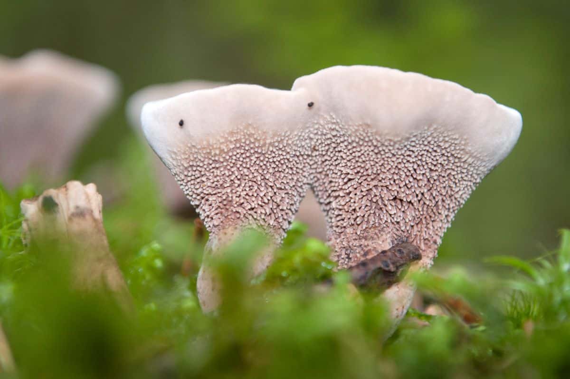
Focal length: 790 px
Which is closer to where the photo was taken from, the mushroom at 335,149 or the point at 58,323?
The point at 58,323
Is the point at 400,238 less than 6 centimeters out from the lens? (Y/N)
N
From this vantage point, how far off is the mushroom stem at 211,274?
About 12.6 centimeters
